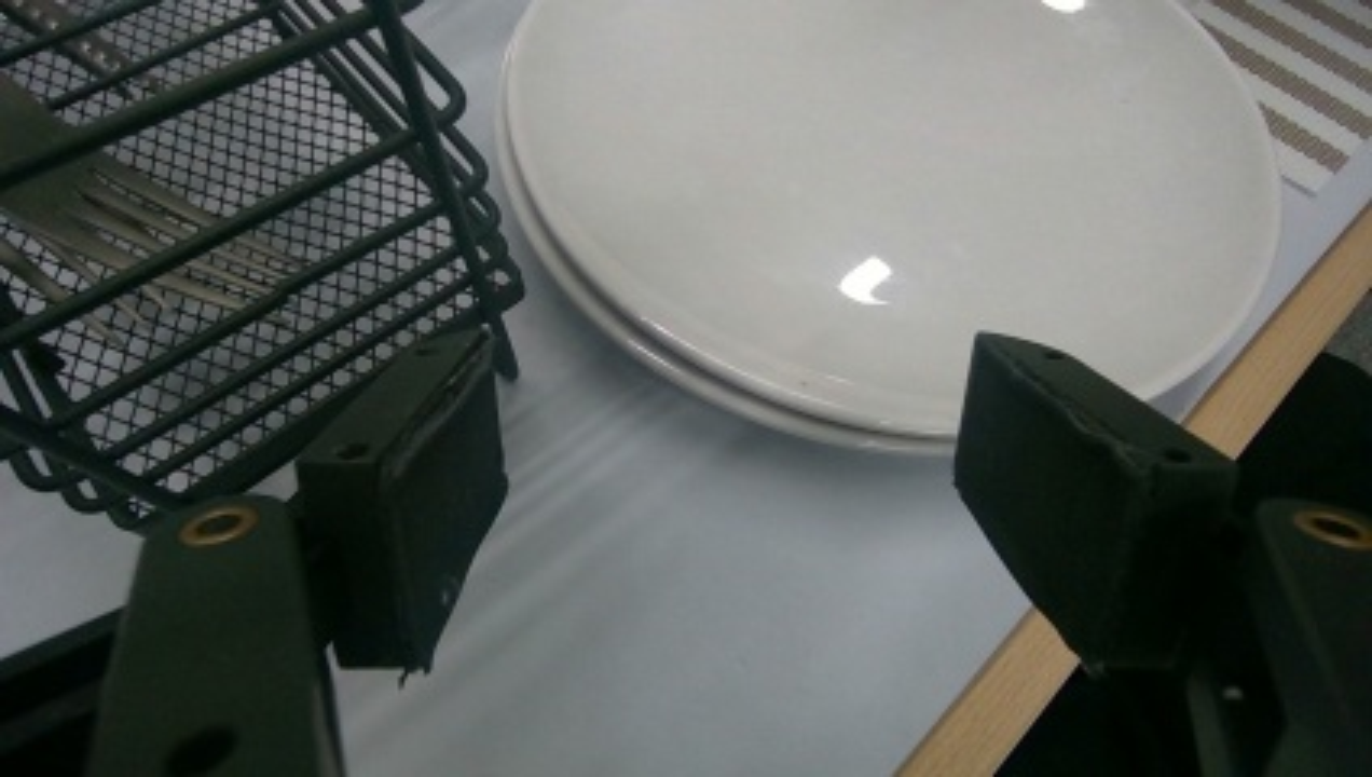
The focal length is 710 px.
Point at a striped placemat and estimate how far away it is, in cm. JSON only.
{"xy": [1299, 40], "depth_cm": 24.5}
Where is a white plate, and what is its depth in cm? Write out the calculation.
Pixel: (846, 182)
Edges: (545, 218), (1276, 218)
Apparent size = 1276 - 545 = 731 px
Actual size ≈ 18.5 cm
Distance = focal length * actual size / apparent size = 710 * 18.5 / 731 = 18.0 cm
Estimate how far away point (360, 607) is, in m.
0.073
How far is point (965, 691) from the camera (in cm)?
14.5
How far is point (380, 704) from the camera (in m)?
0.137
